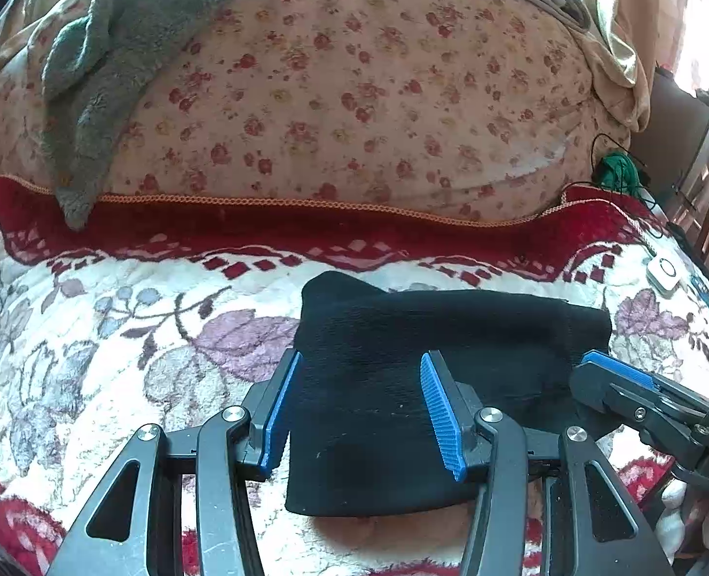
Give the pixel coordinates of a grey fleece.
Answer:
(96, 83)

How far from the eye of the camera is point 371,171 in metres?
0.397

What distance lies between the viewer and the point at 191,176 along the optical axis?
13.60 inches

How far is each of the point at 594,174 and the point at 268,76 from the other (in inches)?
26.80

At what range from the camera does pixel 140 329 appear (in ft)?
0.712

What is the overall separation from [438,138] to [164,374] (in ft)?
1.497

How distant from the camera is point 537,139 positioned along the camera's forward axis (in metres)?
0.443

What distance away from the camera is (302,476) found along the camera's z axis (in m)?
0.127

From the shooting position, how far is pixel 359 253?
1.184 feet

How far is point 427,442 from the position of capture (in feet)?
0.441

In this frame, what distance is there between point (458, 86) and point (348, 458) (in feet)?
1.738

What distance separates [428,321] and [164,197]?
37.9 cm

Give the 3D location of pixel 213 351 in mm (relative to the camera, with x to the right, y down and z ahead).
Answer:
(-113, 50, 219)

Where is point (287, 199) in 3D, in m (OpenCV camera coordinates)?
(-0.092, -0.120, 0.389)

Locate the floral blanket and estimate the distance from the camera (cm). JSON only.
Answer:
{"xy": [120, 349], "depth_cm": 19.6}

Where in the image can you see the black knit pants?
(413,358)

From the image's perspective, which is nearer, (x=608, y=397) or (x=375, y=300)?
(x=608, y=397)

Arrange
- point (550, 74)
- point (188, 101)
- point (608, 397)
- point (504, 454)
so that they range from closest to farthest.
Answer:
point (504, 454), point (608, 397), point (188, 101), point (550, 74)

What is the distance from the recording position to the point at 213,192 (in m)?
0.361

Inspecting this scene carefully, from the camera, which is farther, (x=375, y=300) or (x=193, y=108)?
(x=193, y=108)
